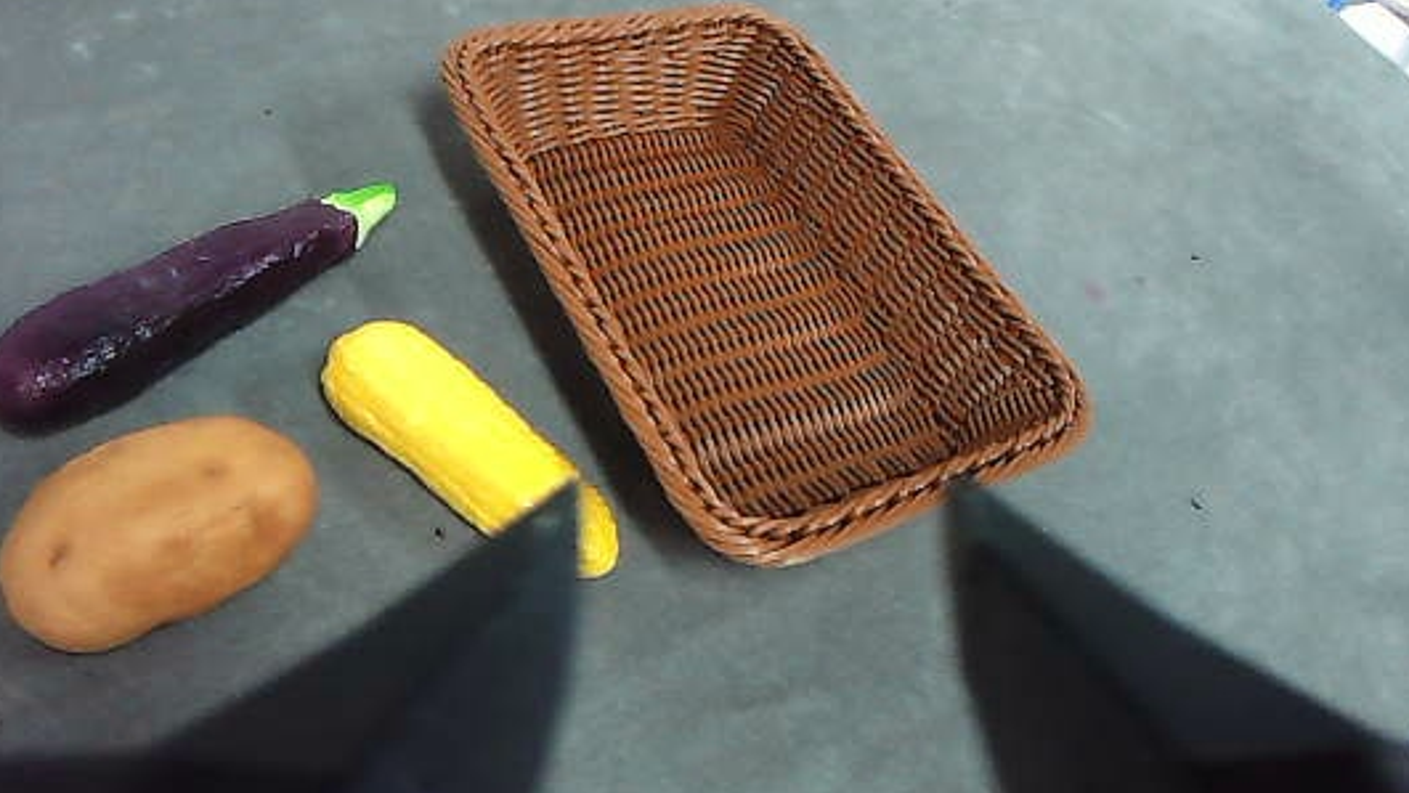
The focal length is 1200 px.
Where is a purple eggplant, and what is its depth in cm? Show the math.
Position in the image: (165, 303)
Opposite edges: (165, 250), (211, 342)
Size in pixels = √((211 - 165)² + (342 - 250)²) = 103 px
Physical size ≈ 3.9 cm
Depth = focal length · physical size / size in pixels = 1200 · 3.9 / 103 = 45.4 cm
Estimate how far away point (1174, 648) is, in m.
0.091
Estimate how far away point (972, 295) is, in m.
0.541
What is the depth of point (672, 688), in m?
0.434
